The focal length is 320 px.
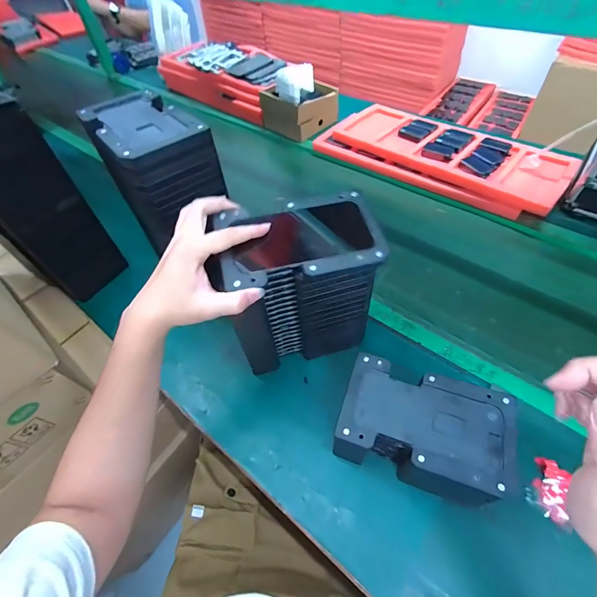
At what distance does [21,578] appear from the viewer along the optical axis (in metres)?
0.251

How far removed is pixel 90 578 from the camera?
0.290 m

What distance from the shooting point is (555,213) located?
702mm

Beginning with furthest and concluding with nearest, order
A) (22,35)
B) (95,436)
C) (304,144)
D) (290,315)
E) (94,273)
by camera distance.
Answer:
(22,35)
(304,144)
(94,273)
(290,315)
(95,436)

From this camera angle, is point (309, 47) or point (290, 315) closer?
point (290, 315)

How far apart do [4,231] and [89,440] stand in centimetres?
42.2

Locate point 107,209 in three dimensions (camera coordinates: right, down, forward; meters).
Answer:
(-0.830, -0.387, 1.413)

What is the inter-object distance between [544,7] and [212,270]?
34.5 centimetres

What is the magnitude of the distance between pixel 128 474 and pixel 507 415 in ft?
1.376

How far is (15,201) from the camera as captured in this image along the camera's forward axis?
1.598 feet

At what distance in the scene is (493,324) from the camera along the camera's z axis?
0.546 m

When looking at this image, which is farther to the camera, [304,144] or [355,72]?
[355,72]

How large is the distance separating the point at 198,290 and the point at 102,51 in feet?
6.046

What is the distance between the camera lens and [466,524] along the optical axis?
366 mm

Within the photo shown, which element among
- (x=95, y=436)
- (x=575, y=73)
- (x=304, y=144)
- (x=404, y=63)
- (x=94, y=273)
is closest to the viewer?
(x=95, y=436)

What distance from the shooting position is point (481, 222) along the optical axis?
69.1cm

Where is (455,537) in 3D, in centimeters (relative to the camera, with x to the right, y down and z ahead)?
(17.9, 27.0, 36.5)

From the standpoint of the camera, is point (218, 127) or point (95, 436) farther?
point (218, 127)

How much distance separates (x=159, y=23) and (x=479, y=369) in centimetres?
165.3

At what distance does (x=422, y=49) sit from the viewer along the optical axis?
5.379 ft

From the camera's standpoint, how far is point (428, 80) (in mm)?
1685

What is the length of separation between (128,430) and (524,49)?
2258 millimetres

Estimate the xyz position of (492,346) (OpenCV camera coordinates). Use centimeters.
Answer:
(32.1, 7.8, 52.1)
